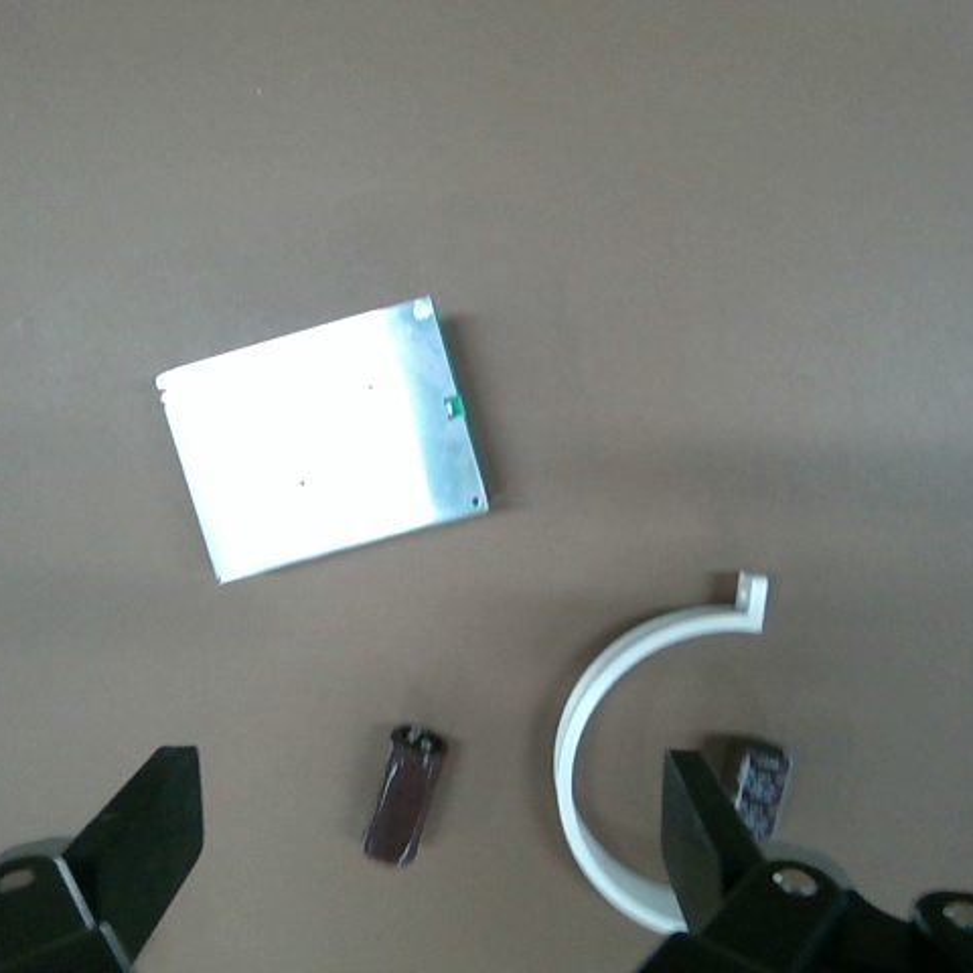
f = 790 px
<question>I'm curious how wide the brown capacitor at (x=418, y=751) is. Report lengths in meters. Use a full sentence.</question>
<answer>The true width of the brown capacitor at (x=418, y=751) is 0.025m.</answer>
<question>The brown capacitor at (x=418, y=751) length? Report lengths in meters. Use a full sentence.</question>
<answer>End to end, the brown capacitor at (x=418, y=751) spans about 0.066m.</answer>
<question>Camera distance of the white curved bracket? Report lengths in meters. Use a full sentence.</question>
<answer>The white curved bracket lies at roughly 0.391m from the camera.</answer>
<question>what is distance of the brown capacitor at (x=418, y=751) to the camera
Report lengths in meters. Use a full sentence.</question>
<answer>From where the picture was taken, the brown capacitor at (x=418, y=751) is about 0.384m away.</answer>
